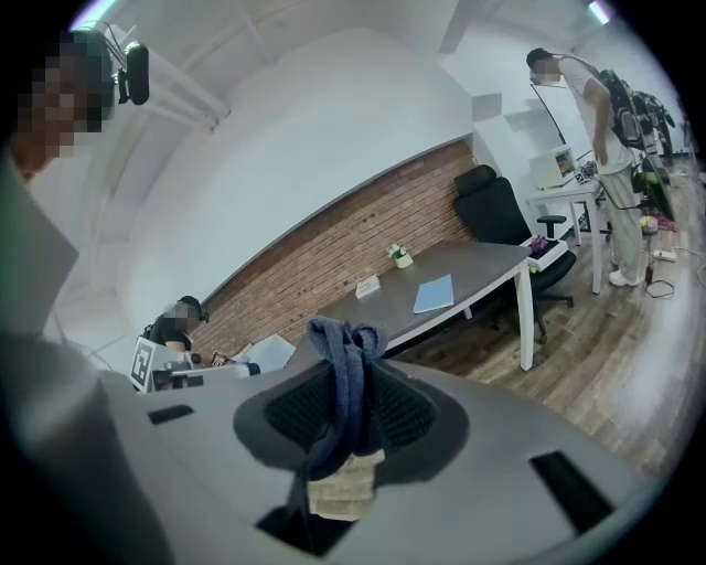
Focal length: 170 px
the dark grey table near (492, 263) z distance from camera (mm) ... 548
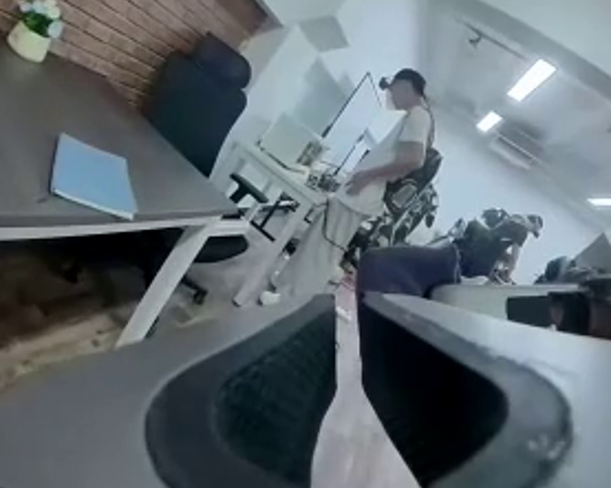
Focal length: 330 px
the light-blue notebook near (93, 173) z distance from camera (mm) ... 571
